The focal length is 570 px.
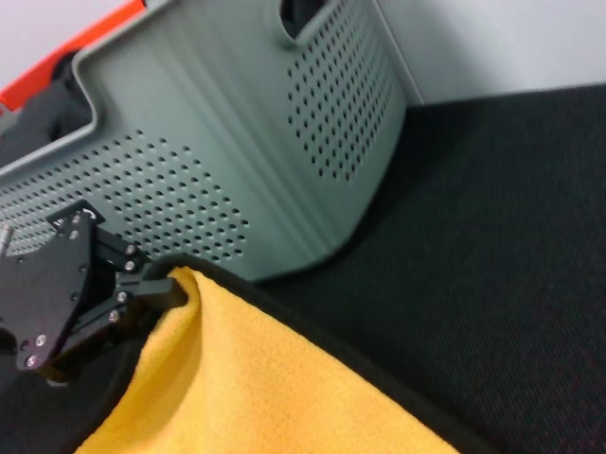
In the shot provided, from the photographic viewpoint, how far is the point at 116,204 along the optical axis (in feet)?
1.251

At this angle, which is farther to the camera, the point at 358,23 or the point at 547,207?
the point at 358,23

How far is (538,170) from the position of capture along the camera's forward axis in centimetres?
36.4

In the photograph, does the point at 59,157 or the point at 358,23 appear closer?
the point at 59,157

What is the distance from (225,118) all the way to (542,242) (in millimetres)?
186

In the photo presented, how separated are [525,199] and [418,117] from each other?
0.188m

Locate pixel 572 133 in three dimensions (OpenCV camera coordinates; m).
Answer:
(0.171, -0.062, 0.377)

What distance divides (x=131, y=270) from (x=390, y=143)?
0.230 meters

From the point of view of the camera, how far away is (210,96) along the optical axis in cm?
31.2

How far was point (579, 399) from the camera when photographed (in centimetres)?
23.7

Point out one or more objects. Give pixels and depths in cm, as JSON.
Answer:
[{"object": "storage box", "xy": [217, 161], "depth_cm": 33.7}]

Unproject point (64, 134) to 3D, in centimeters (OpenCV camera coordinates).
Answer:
(-18.6, -7.2, 44.1)

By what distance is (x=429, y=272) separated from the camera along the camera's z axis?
343mm

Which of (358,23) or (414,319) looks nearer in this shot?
(414,319)

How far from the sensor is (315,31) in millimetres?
364

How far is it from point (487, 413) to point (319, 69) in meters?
0.228

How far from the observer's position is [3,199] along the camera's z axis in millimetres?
417

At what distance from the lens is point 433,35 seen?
475mm
